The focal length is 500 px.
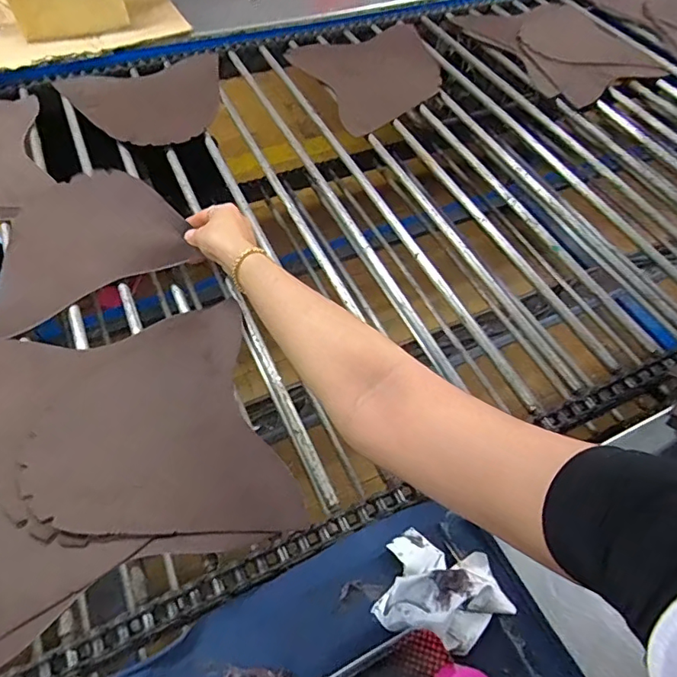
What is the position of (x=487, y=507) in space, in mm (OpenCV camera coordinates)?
(88, 99, 296)

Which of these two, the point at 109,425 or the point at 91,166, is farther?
the point at 91,166

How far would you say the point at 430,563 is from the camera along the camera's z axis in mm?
400

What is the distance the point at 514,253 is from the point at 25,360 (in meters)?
0.584

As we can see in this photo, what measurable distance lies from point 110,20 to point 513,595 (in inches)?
39.32

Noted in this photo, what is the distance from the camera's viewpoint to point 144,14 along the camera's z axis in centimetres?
85.8

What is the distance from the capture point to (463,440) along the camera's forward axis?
31.1 centimetres

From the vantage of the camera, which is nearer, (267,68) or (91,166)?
(91,166)

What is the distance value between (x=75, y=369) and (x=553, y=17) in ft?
3.509

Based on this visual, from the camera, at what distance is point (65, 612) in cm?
39.6

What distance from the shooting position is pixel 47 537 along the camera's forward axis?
419 mm

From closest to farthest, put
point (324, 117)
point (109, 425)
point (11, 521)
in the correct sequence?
point (11, 521) → point (109, 425) → point (324, 117)

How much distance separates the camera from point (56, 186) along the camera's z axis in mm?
662

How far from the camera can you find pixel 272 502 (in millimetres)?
449

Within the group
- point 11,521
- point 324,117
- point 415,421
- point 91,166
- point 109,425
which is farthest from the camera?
point 324,117

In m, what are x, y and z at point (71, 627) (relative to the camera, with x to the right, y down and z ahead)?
(-0.208, 0.225, 0.392)

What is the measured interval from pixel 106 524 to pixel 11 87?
28.35 inches

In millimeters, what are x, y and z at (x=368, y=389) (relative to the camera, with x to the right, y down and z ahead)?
(22, 37, 372)

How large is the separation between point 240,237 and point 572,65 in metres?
0.750

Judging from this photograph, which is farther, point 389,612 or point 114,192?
point 114,192

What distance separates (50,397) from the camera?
1.592ft

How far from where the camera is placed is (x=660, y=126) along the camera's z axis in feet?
2.692

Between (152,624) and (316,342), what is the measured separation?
0.255 m
